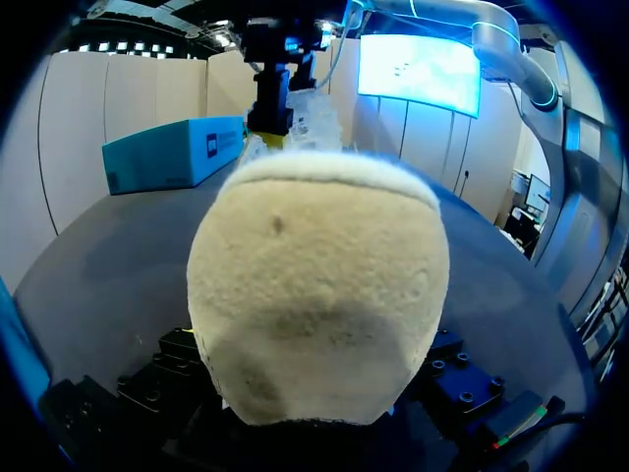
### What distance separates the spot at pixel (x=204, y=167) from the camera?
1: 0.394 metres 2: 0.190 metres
1

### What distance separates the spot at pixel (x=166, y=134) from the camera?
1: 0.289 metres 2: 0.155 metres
1

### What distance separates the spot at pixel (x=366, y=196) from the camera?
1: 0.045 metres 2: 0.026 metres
1

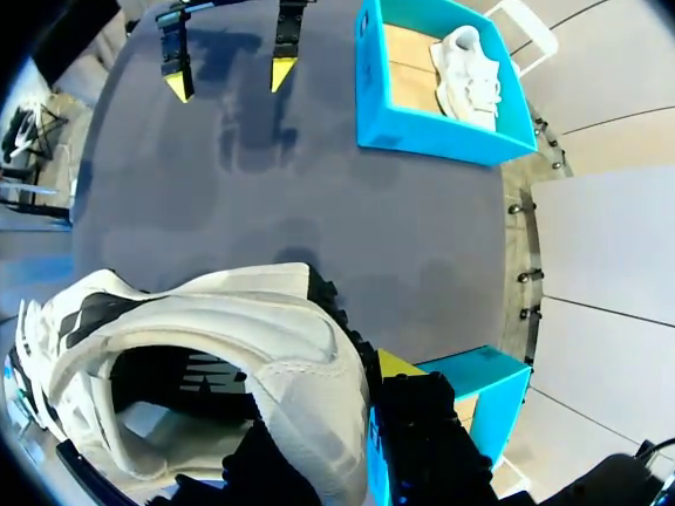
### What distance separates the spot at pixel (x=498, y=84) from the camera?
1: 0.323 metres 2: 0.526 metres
1

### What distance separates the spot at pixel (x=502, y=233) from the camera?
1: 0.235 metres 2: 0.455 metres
2

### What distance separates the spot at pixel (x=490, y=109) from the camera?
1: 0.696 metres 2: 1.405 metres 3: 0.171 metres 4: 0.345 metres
4

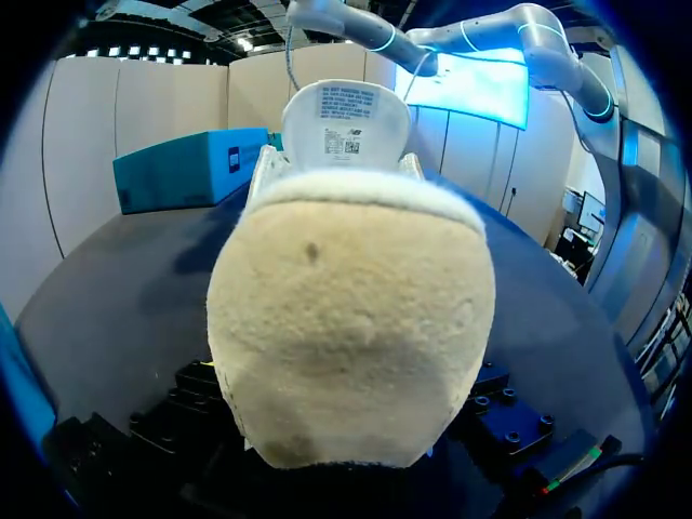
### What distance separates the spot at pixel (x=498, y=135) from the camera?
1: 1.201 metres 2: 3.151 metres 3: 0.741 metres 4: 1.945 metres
1

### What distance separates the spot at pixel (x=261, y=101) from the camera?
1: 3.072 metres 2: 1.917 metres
2

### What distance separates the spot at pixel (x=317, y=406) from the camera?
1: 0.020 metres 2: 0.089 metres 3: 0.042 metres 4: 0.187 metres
3

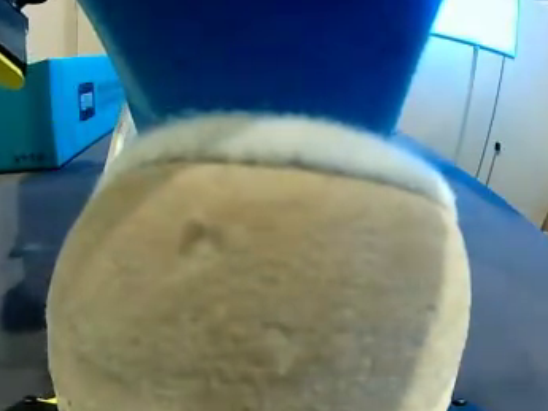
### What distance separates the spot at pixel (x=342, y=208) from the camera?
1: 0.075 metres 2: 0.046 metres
2

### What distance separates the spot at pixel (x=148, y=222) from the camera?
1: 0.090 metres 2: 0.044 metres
2

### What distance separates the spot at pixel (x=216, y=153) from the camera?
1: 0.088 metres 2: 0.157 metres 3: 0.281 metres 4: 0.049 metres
4

